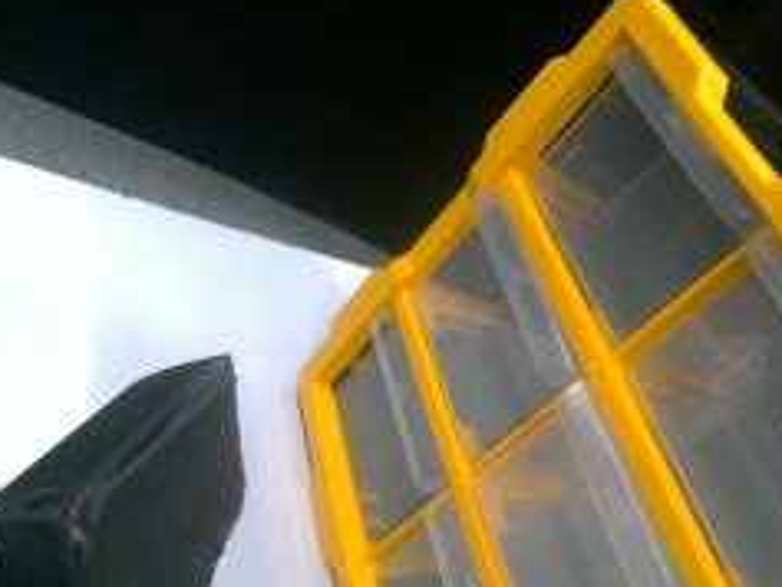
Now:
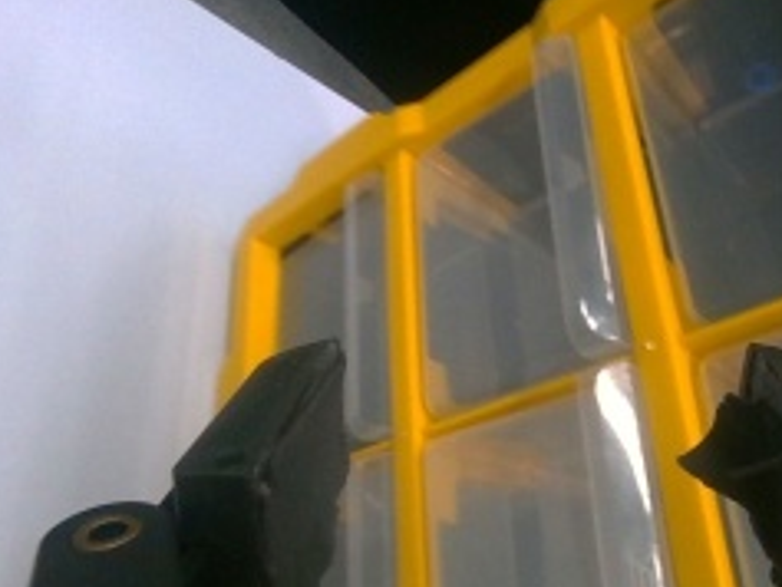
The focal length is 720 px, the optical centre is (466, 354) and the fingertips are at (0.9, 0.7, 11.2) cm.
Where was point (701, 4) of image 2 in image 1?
[570, 144]
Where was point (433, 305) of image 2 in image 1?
[453, 387]
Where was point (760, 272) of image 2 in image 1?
[650, 302]
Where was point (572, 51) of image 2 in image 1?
[496, 195]
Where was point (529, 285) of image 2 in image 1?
[518, 357]
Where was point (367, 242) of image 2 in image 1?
[395, 358]
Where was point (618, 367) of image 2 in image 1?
[577, 386]
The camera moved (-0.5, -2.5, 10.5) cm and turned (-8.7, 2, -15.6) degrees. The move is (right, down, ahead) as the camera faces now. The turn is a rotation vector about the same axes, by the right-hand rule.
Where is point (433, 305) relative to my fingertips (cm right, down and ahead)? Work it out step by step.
Match in image 1: (453, 387)
Lens distortion: small
With the camera's turn undone = (453, 387) rotated by (8.7, -2, 15.6) degrees = (434, 270)
Parallax in y = 270 - 305 = -35 px
Pixels from centre = 270 - 354 = -84 px
Depth = (focal length * move down - pixels from centre * move ahead) / parallax = (720 * (-2.5) - (-84) * 10.5) / (-35) = (-1800 - (-882)) / (-35) = -918 / (-35) = 26.2 cm
Right of the camera = (x - centre x) * depth / focal length = (433 - 466) * 26.2 / 720 = -1.2 cm
Down from the camera = (y - centre y) * depth / focal length = (305 - 354) * 26.2 / 720 = -1.8 cm
Offset = (right, down, depth) - fingertips = (-1.2, -1.8, 26.2) - (0.9, 0.7, 11.2) = (-2.1, -2.5, 15.0) cm
Between the fingers? no
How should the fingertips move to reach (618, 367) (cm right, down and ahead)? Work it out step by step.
Match in image 1: (577, 386)
Lens distortion: small
With the camera's turn undone = (577, 386) rotated by (8.7, -2, 15.6) degrees = (554, 303)
Parallax in x = 554 - 618 = -64 px
Pixels from centre = 554 - 466 = 88 px
Depth = (focal length * move right - pixels from centre * move ahead) / parallax = (720 * (-0.5) - 88 * 10.5) / (-64) = (-360 - 924) / (-64) = -1284 / (-64) = 20.1 cm
Right of the camera = (x - centre x) * depth / focal length = (618 - 466) * 20.1 / 720 = 4.2 cm
Down from the camera = (y - centre y) * depth / focal length = (367 - 354) * 20.1 / 720 = 0.4 cm
Offset = (right, down, depth) - fingertips = (4.2, 0.4, 20.1) - (0.9, 0.7, 11.2) = (3.3, -0.3, 8.9) cm
Between the fingers? no
